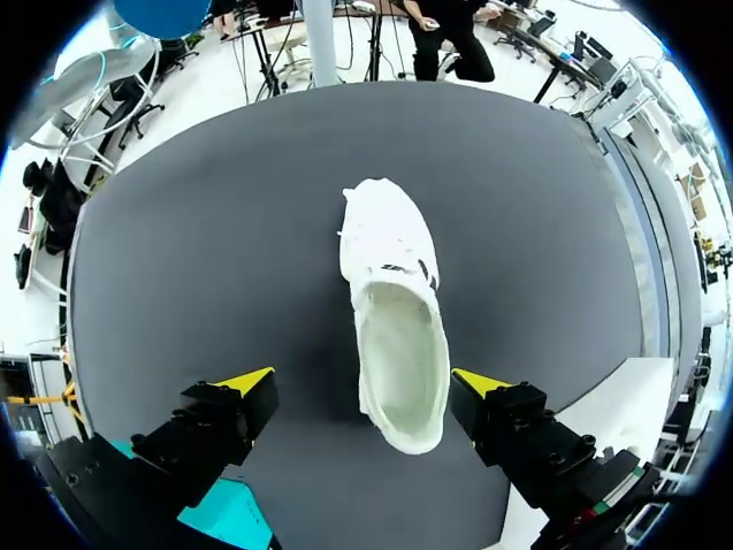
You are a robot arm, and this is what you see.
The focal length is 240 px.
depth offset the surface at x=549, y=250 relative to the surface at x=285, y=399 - 50 mm.
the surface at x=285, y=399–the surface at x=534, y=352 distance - 349 mm.
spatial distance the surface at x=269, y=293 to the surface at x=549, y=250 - 428 mm.
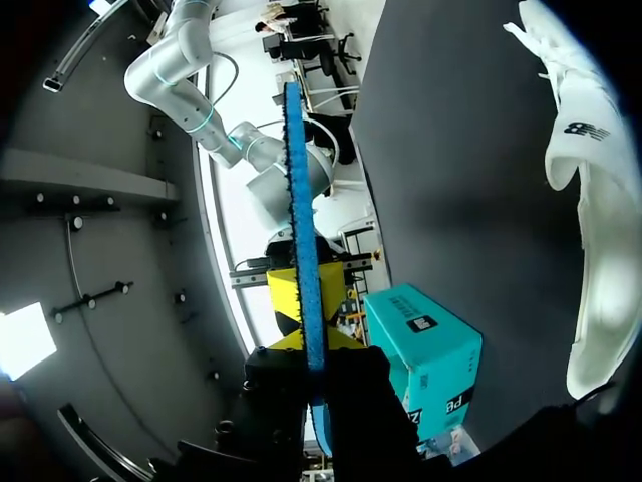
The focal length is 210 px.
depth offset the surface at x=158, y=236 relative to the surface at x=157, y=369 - 736 mm.
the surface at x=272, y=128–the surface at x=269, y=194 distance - 3317 mm.
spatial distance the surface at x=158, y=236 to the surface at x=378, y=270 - 3397 mm.
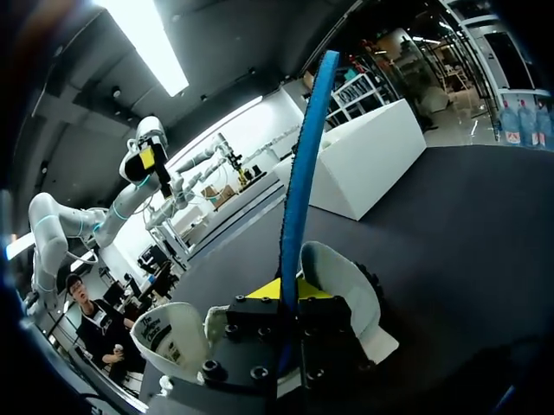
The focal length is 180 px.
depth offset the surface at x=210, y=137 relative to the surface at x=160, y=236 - 2485 mm.
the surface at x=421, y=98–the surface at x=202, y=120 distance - 5604 mm.
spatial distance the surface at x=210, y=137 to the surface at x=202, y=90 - 1317 mm.
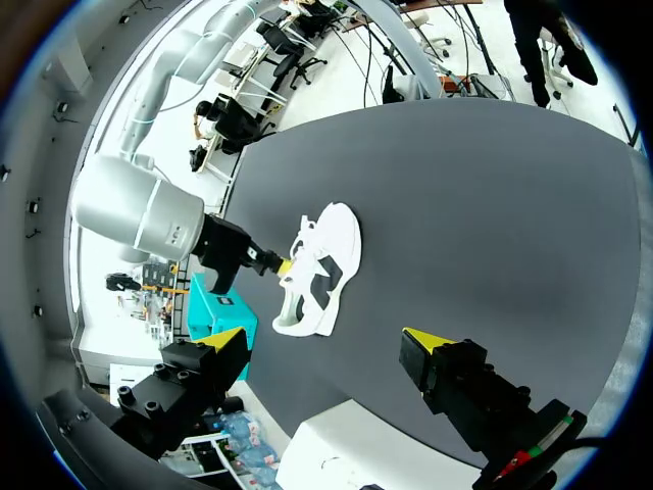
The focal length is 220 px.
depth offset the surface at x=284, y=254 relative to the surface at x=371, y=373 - 251 mm.
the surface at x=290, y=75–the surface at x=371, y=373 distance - 4269 mm.
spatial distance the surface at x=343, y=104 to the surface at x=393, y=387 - 2197 mm.
